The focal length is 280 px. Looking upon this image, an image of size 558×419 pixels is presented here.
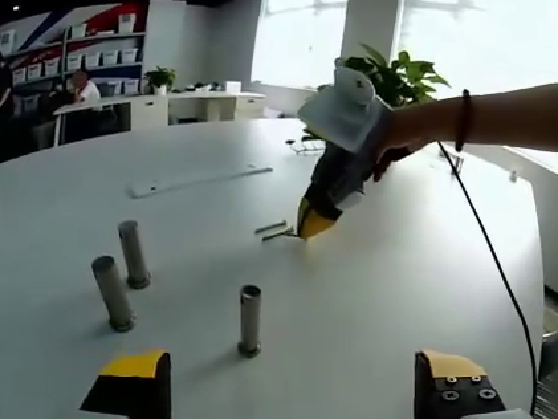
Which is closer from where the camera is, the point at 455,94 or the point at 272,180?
the point at 272,180

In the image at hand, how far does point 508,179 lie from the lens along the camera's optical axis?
112.9cm

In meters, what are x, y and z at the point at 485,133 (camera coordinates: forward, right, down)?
(0.222, 0.209, -0.083)

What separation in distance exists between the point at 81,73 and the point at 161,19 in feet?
7.651

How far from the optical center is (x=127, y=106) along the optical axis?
2.487 meters

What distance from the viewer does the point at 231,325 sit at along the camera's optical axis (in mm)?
222

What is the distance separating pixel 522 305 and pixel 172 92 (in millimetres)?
4074

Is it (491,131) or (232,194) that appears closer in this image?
(491,131)

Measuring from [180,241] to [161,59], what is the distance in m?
5.578

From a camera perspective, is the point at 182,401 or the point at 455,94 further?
the point at 455,94

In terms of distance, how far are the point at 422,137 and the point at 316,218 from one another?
0.154 m

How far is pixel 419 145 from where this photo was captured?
283 mm

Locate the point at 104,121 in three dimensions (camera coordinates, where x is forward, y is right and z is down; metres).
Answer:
(3.401, -2.553, -1.342)

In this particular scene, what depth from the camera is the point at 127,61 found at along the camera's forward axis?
13.514 feet

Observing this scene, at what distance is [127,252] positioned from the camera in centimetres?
22.8

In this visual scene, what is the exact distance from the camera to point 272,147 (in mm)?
784

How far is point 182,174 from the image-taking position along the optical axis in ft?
1.738
